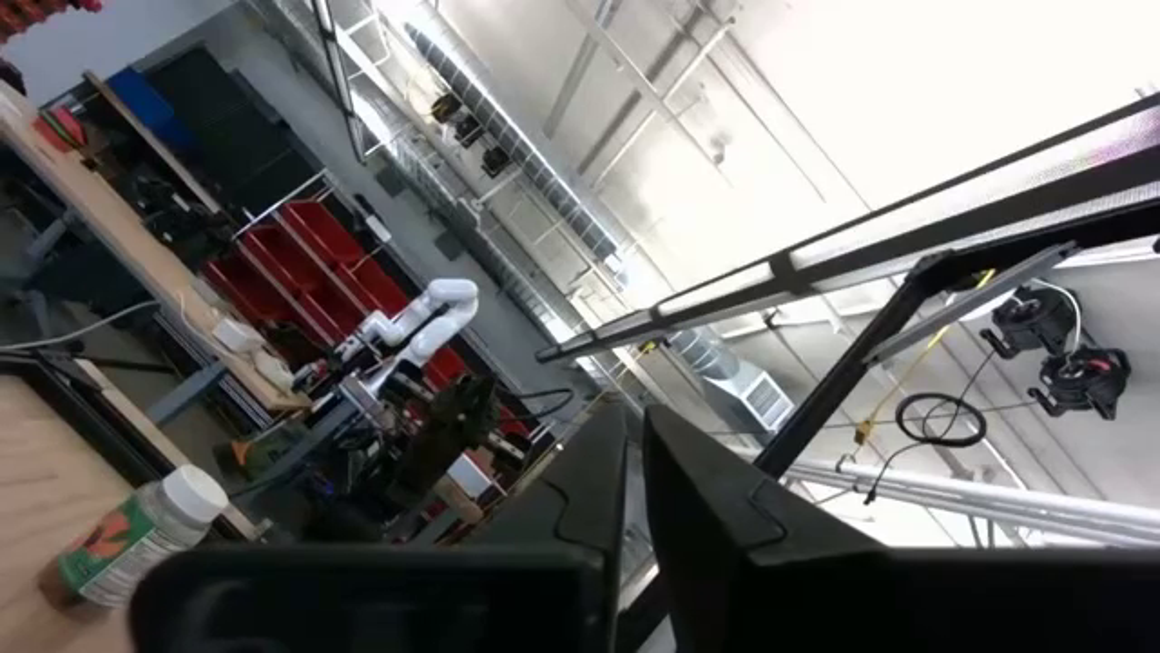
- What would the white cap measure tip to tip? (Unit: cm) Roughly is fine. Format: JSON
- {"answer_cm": 5}
